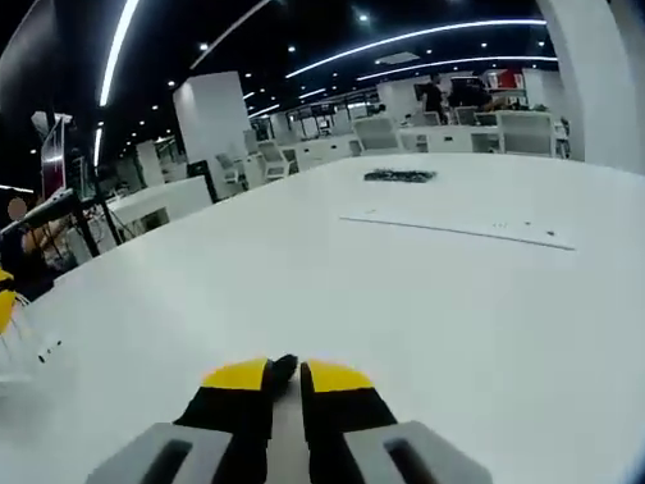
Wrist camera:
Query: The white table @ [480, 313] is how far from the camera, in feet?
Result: about 0.5 feet
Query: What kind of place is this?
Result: An open-plan office
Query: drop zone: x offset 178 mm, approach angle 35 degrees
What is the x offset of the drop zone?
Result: The x offset of the drop zone is 178 mm.
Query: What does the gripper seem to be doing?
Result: It seems to be picking up or holding a small dark object between its fingertips.
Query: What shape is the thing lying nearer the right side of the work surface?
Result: It is long, thin and straight, like a stick or a line.
